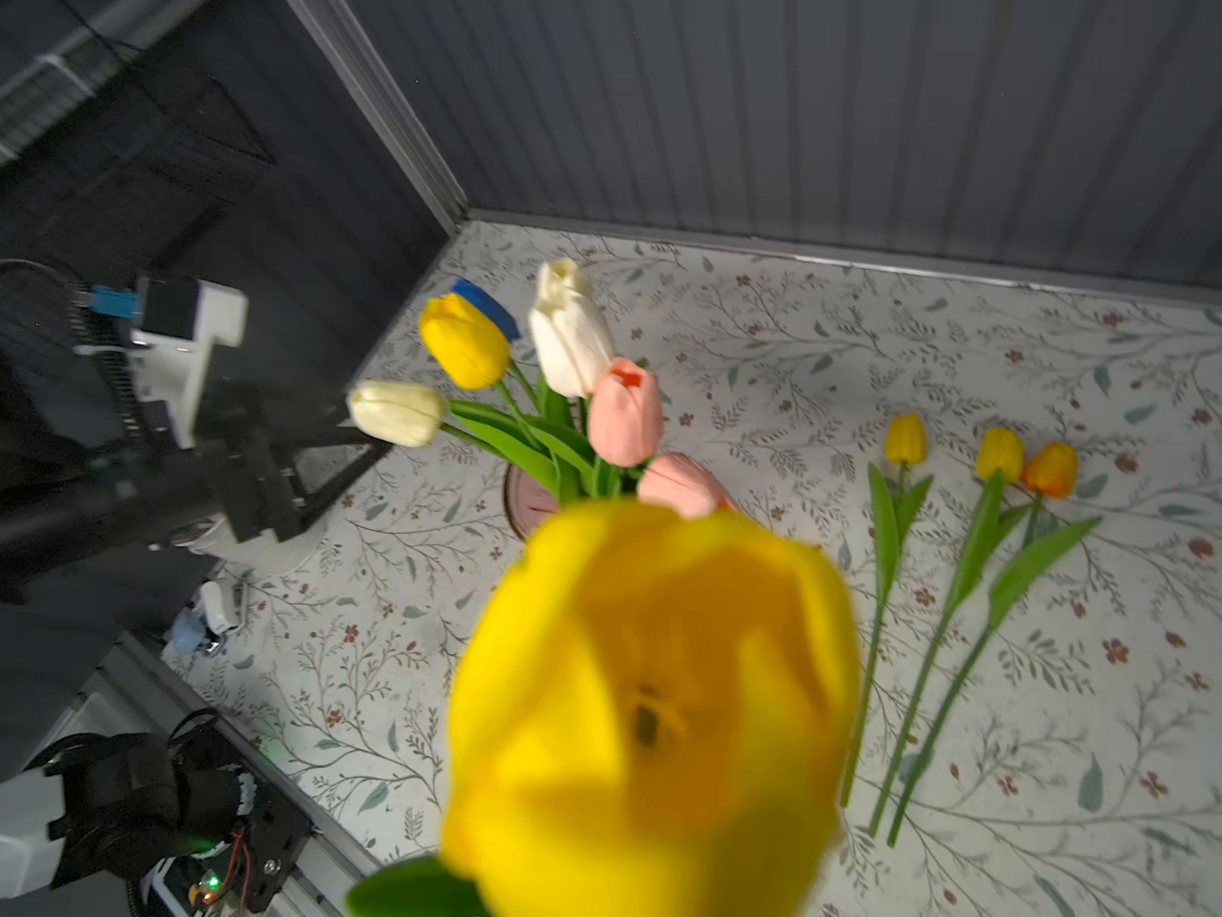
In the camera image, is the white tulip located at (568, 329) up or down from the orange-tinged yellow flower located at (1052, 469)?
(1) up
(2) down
1
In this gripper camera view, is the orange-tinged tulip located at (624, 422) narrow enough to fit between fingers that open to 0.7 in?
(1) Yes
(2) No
2
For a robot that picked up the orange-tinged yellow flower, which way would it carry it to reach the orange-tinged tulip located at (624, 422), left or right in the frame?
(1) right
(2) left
2
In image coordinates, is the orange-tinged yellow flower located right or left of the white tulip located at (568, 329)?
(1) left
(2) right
2
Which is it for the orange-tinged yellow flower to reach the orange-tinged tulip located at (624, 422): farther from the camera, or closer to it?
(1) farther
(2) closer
2
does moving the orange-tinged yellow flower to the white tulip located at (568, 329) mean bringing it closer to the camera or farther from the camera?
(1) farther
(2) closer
2
